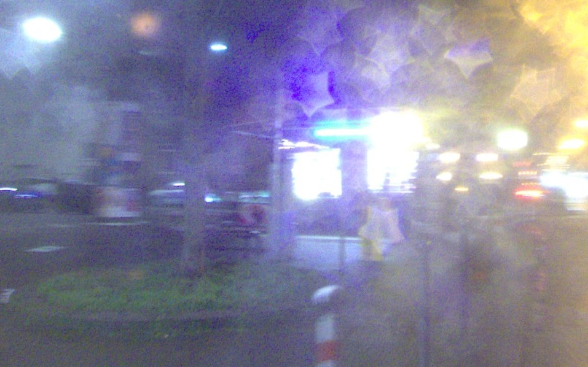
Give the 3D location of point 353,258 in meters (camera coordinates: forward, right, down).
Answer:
(10.76, 1.05, 1.27)

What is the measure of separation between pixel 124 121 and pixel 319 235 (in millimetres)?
8002

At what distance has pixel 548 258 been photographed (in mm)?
11861

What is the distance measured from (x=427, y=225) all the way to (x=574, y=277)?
15.4ft

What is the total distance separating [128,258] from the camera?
10.7 m

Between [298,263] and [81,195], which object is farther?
[81,195]

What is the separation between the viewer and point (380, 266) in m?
9.73

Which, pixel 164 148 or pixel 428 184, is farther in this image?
pixel 164 148

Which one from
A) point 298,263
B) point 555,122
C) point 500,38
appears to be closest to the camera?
point 298,263

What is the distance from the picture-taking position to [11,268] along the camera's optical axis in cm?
953

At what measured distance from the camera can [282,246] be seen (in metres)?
10.5

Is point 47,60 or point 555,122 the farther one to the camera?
point 555,122

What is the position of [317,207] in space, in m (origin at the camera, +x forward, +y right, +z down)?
(15.40, 0.62, 0.59)

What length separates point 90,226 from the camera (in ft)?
56.2

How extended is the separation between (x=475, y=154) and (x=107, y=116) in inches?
862

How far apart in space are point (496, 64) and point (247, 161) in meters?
15.2

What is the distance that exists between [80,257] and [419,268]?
588 centimetres

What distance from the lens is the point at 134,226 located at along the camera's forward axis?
1794 centimetres

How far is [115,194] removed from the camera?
753 inches

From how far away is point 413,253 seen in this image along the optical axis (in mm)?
11264

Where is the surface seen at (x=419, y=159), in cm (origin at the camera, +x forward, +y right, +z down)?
(1416, 295, -54)

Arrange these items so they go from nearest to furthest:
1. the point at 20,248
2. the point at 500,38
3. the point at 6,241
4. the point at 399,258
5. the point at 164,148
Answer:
the point at 399,258 → the point at 20,248 → the point at 6,241 → the point at 500,38 → the point at 164,148

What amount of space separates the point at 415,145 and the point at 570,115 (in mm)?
61285
